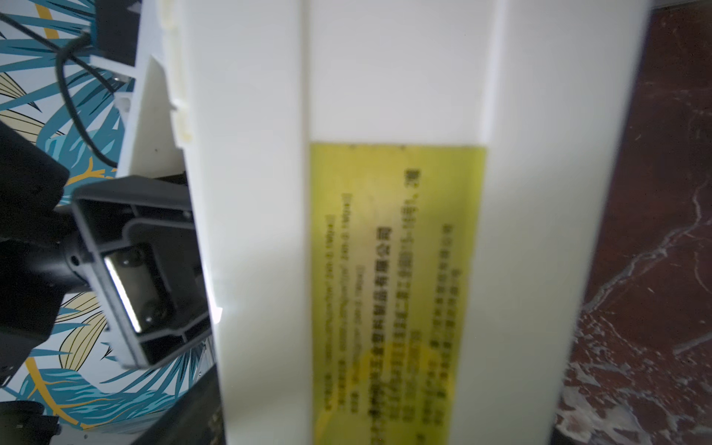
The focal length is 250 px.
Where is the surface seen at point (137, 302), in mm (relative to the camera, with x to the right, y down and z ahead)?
(-75, 27, 88)

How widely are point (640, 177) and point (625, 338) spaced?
0.10m

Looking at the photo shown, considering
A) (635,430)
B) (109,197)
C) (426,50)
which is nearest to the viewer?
(426,50)

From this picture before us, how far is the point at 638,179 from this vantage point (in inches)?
6.72

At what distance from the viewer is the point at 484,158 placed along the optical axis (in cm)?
4.5

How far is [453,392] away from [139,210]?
10.6 centimetres

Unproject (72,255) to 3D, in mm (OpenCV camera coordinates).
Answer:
(-162, 20, 145)

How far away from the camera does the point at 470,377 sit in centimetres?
5.3

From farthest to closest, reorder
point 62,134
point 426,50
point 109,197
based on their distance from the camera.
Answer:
point 62,134 → point 109,197 → point 426,50

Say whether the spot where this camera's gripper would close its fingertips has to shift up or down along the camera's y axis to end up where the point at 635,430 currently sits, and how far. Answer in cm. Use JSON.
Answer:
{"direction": "down", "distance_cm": 7.1}

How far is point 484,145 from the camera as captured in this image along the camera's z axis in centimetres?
4.5

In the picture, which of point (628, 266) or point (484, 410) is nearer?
point (484, 410)

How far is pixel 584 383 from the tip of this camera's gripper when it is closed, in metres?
0.19

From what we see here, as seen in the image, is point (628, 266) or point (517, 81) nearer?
point (517, 81)

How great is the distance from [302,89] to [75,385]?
3.387ft

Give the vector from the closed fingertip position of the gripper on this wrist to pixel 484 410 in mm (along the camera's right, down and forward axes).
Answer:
(29, -12, -40)

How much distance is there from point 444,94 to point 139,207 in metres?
0.10

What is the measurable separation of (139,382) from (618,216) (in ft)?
3.53

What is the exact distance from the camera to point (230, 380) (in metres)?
0.05

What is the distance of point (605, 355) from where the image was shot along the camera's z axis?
16.8cm

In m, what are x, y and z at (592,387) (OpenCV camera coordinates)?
(0.166, 0.107, 0.170)

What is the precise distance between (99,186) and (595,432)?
296 mm

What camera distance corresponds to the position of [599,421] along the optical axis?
16.6 cm

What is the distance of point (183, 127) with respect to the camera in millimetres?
46

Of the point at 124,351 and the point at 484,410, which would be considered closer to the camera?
the point at 484,410

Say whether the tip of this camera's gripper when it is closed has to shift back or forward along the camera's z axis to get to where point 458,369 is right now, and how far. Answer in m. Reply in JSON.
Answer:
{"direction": "back", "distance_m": 0.042}

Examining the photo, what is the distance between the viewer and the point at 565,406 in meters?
0.18
